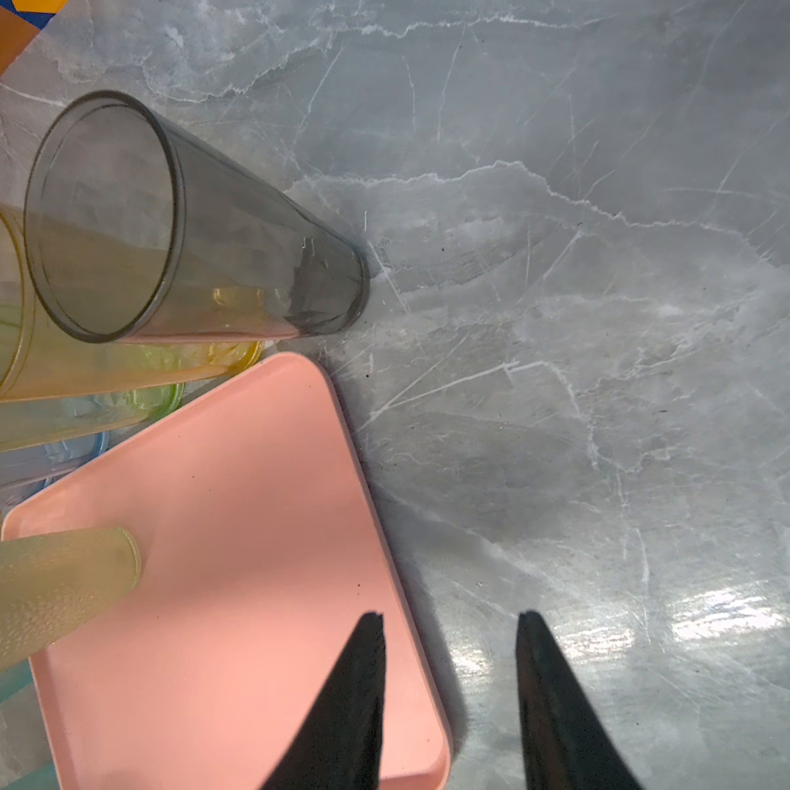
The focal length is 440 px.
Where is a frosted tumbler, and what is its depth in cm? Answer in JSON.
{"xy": [172, 251], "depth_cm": 14.6}
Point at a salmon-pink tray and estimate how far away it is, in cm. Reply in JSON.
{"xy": [180, 686], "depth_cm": 34.2}
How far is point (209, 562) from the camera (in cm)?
32.8
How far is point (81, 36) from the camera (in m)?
0.371
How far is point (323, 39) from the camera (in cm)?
28.8
